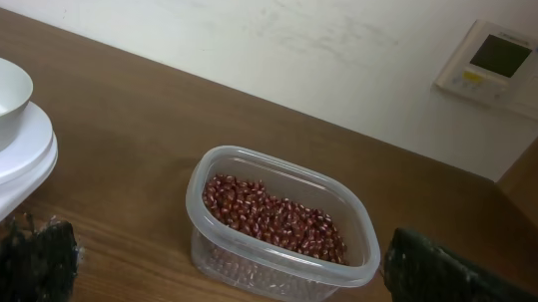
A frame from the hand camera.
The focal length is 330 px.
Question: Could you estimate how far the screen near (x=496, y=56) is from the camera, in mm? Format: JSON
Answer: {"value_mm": 545}

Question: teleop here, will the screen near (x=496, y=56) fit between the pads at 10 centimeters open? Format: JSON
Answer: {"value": true}

